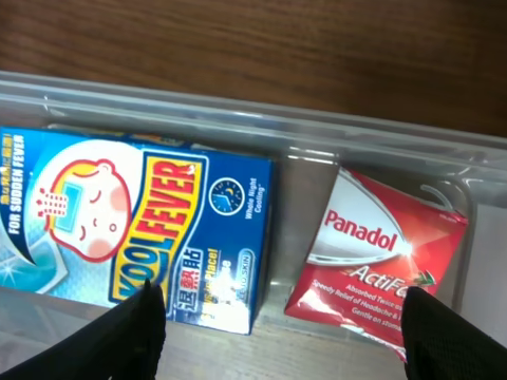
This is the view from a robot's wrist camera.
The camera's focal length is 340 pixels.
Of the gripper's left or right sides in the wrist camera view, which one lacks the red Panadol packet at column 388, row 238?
left
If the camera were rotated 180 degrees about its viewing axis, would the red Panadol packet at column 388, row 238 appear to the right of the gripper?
no
